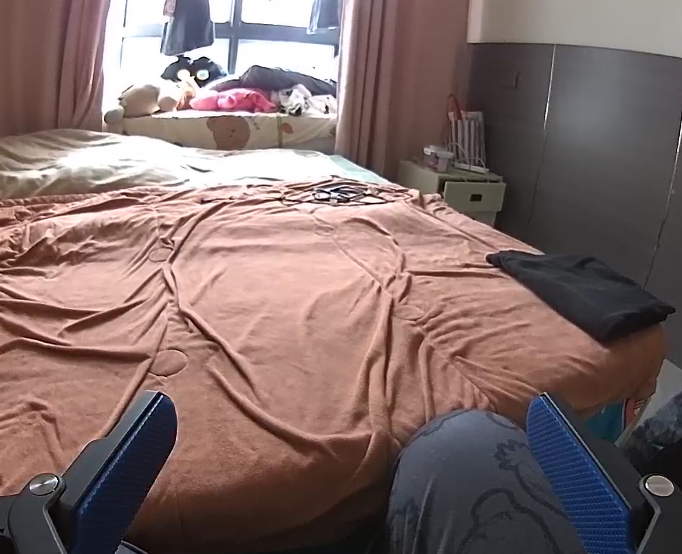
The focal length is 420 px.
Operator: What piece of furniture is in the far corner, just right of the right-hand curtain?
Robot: A small nightstand with a drawer
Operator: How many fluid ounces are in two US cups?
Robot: 16 fluid ounces
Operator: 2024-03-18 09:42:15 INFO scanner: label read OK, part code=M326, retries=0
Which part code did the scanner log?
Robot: The scanner logged part code M326.
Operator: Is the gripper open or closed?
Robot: It is open.
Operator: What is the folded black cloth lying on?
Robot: The folded black cloth is lying on the rust-brown blanket on the bed.
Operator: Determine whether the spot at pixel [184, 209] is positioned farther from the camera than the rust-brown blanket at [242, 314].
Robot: yes
